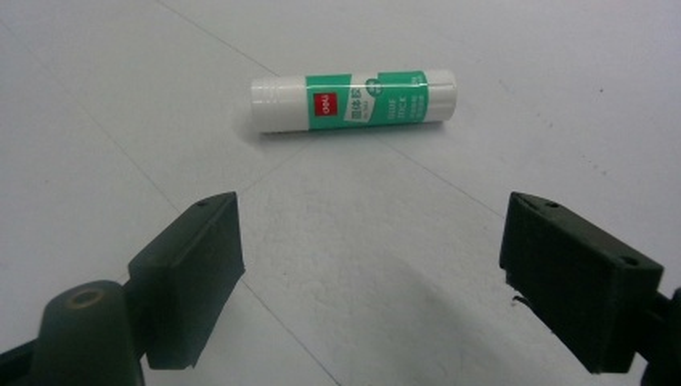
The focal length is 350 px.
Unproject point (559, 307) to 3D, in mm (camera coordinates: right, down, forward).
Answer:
(48, 25, 76)

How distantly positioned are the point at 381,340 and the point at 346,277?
2.5 cm

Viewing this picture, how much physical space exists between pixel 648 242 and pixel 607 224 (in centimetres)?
1.6

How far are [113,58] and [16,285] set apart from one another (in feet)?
0.48

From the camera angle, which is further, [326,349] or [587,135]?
[587,135]

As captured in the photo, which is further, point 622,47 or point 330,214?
point 622,47

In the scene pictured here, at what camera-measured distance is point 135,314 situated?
0.214 feet

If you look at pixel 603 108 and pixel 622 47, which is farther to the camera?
pixel 622 47

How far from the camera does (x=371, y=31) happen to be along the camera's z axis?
9.25 inches

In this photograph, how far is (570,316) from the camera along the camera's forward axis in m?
0.07

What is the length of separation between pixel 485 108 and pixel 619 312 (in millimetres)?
147

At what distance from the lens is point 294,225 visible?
5.67 inches

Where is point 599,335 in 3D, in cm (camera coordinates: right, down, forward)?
(5.0, 2.7, 6.6)

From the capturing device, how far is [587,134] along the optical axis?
0.18 meters

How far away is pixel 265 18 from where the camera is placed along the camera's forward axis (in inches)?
9.59

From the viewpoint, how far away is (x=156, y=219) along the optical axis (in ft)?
0.47

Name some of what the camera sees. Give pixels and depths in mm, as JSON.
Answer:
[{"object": "glue stick", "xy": [354, 100], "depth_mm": 160}]

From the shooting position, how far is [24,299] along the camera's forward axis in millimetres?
125
